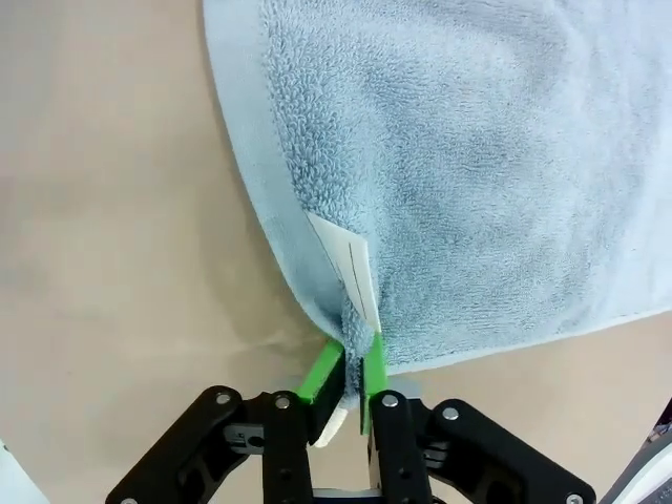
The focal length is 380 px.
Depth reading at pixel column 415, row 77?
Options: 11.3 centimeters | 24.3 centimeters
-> 11.3 centimeters
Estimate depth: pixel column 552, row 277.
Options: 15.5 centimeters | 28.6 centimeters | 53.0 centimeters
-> 15.5 centimeters
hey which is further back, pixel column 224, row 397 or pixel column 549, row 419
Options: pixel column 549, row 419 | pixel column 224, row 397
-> pixel column 549, row 419
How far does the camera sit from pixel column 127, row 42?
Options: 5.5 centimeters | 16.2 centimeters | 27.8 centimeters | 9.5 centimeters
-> 9.5 centimeters
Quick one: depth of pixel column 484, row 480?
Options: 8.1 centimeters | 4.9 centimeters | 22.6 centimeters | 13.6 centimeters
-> 8.1 centimeters
